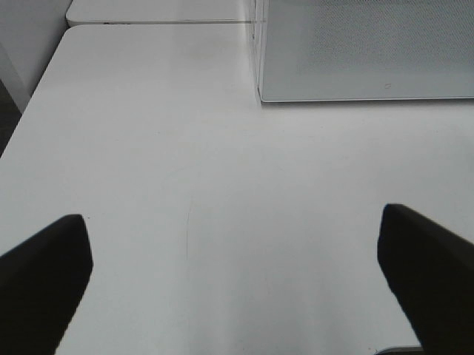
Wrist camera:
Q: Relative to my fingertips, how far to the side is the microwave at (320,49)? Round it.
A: Right 11 centimetres
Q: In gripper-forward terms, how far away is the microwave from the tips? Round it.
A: ~38 centimetres
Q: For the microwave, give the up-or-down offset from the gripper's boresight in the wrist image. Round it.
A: Up 4 centimetres
